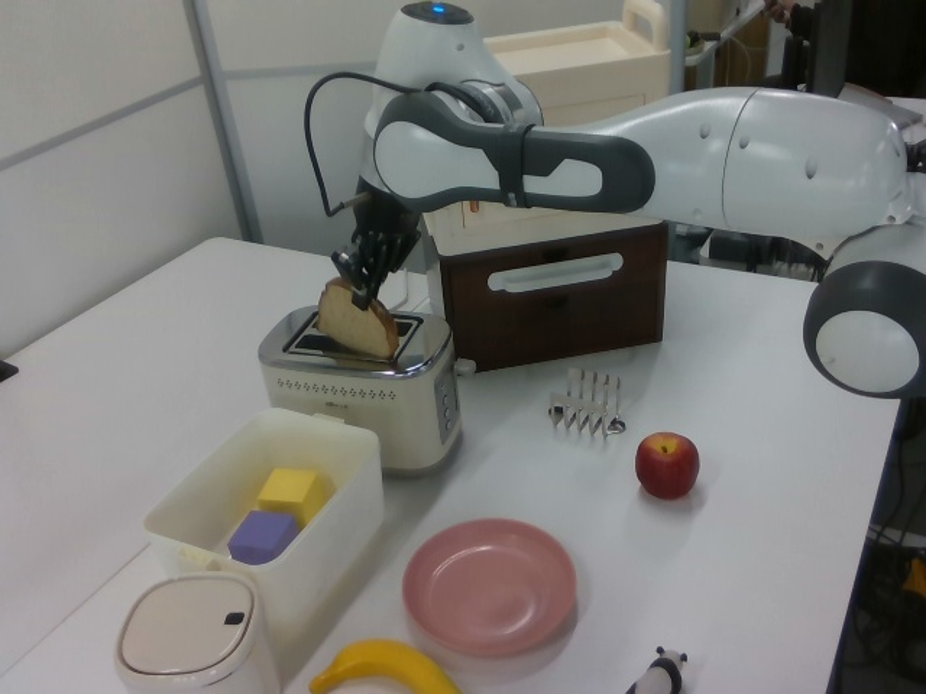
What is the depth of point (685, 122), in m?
0.668
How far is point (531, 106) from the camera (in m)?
0.822
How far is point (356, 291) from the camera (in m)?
1.026
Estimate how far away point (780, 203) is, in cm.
64.0
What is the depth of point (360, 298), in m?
1.029
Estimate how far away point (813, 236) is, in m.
0.661
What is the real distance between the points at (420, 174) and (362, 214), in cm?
20.6
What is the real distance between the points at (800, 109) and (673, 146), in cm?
9.2
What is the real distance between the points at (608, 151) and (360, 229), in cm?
35.6
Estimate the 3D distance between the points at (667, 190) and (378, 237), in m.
0.381
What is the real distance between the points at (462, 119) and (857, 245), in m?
0.326
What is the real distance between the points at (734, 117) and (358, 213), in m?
0.429
